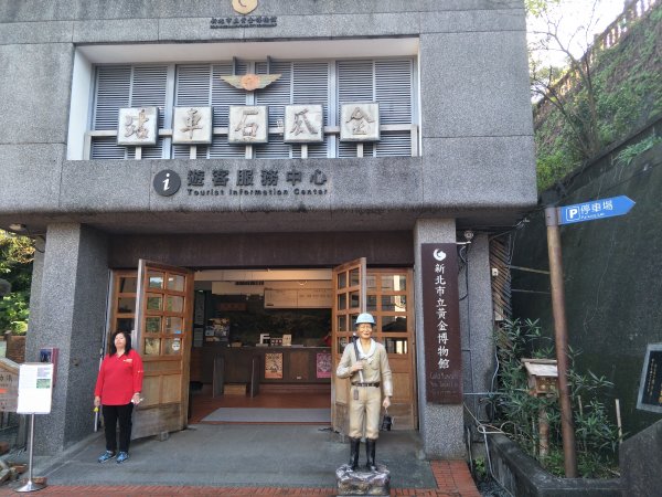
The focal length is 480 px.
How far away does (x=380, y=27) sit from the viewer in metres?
7.25

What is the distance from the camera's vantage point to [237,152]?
7578 mm

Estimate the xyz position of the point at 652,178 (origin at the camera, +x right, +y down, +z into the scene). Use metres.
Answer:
(4.91, -1.07, 7.30)

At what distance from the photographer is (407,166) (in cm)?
686

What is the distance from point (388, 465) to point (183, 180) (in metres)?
4.88

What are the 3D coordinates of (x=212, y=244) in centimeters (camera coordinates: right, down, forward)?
(-206, -7, 829)

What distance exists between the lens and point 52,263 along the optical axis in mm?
7246

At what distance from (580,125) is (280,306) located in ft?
29.2

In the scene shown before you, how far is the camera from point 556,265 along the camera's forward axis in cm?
515

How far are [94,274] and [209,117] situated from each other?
3.15 metres

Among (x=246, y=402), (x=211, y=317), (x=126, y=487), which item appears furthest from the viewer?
(x=211, y=317)

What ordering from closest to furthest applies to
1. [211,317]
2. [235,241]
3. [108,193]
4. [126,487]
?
[126,487] → [108,193] → [235,241] → [211,317]

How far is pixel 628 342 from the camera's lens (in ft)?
21.2

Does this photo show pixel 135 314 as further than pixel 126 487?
Yes

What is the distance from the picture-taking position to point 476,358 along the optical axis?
734cm

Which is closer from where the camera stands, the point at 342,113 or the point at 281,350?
the point at 342,113

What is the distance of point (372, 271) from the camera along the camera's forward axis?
26.6 ft

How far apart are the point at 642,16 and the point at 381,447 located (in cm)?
1070

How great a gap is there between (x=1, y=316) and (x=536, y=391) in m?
14.2

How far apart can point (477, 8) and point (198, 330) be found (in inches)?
399

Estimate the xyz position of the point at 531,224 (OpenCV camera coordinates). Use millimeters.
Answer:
(4889, -579, 11680)

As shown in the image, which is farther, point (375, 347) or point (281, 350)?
point (281, 350)

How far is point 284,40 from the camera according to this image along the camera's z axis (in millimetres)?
7383
